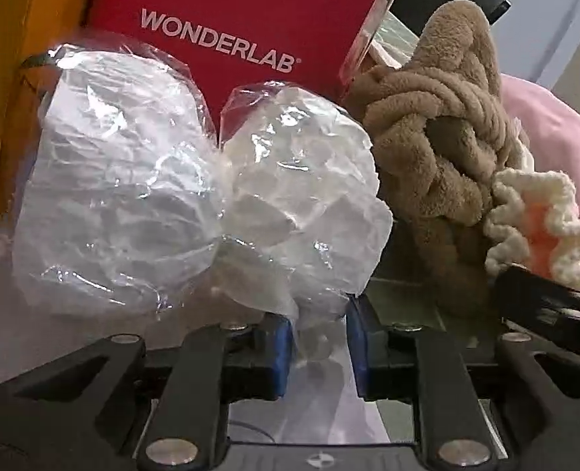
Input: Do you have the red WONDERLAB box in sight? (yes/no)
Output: Yes
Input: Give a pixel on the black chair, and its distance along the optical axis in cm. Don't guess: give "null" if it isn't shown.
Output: null
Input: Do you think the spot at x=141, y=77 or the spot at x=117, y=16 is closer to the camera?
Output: The spot at x=141, y=77 is in front.
